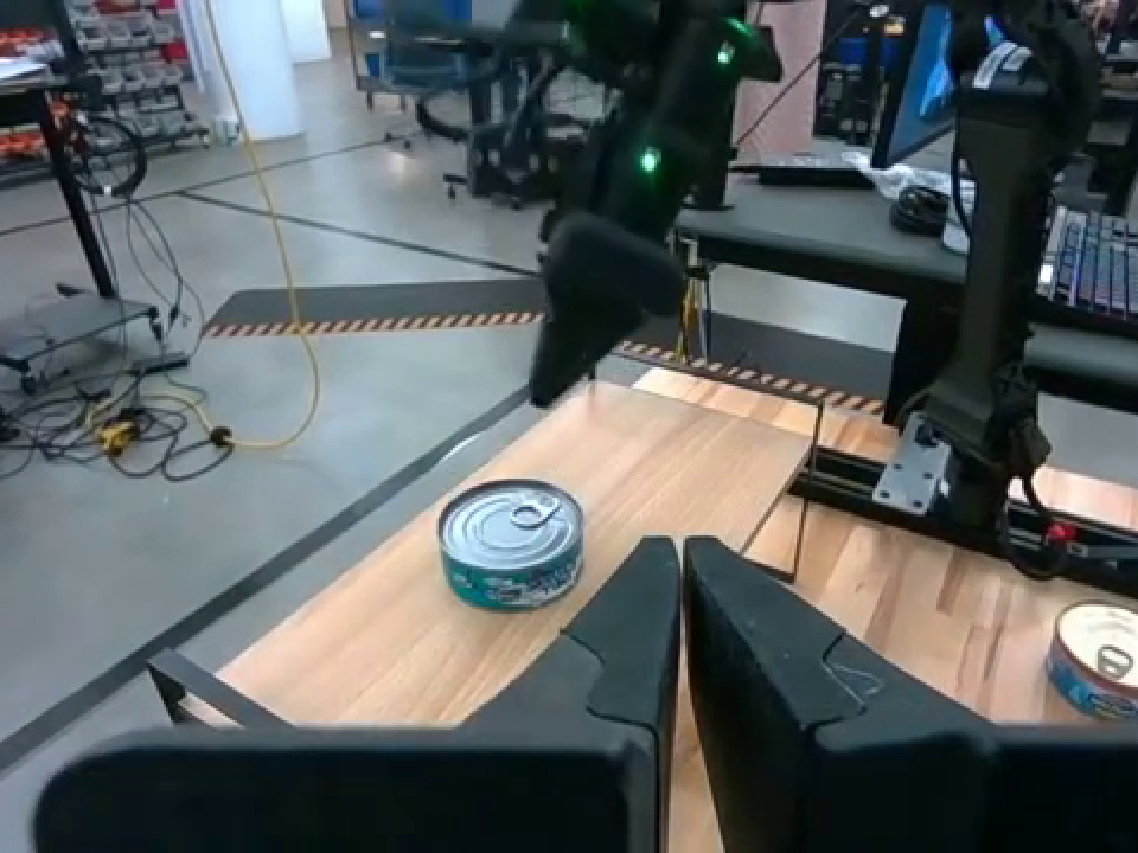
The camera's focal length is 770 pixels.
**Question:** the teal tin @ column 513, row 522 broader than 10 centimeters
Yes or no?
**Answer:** No

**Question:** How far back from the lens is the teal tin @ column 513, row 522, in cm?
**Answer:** The teal tin @ column 513, row 522 is at a depth of 45.0 centimeters.

